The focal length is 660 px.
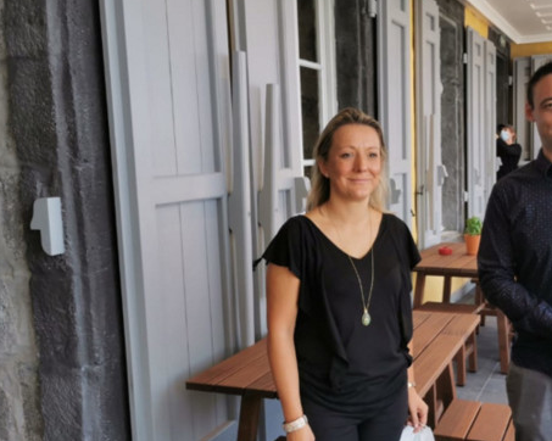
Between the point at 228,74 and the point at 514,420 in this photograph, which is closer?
the point at 514,420

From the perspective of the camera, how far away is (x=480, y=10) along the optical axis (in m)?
6.41

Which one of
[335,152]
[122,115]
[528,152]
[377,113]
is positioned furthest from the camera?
[528,152]

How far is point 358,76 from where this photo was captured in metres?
3.76

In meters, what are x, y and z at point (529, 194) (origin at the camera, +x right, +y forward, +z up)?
(0.67, 1.70, 0.07)

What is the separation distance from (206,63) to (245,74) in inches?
5.9

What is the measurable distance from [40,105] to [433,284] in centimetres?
424

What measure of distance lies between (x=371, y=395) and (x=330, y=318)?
0.72ft

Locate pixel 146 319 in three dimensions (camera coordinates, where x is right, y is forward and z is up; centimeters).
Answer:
(-39, 203, -30)

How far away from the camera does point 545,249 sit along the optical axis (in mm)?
1656

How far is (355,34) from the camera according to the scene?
12.3 ft

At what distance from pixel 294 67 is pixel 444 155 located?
3370mm

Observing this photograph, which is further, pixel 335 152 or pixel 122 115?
pixel 122 115

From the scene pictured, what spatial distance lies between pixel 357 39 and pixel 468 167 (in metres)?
2.78

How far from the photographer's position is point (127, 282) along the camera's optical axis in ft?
6.58

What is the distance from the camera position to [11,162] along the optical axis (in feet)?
6.39

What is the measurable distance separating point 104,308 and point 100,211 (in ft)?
0.93

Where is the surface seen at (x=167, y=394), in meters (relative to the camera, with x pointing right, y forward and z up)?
(-0.35, 2.16, -0.56)

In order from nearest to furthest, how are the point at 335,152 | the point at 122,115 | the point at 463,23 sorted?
the point at 335,152, the point at 122,115, the point at 463,23

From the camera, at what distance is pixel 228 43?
8.23 feet

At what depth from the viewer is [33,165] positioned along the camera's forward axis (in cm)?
191

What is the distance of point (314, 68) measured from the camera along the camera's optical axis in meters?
3.68
